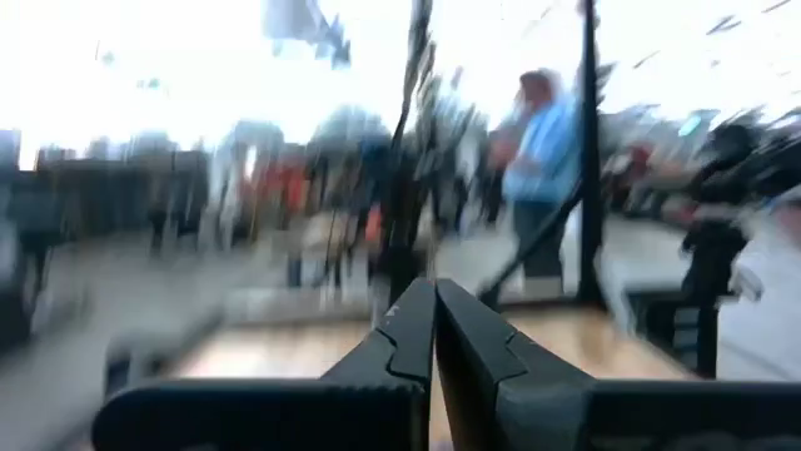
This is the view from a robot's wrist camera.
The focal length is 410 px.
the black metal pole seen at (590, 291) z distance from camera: 0.799 metres
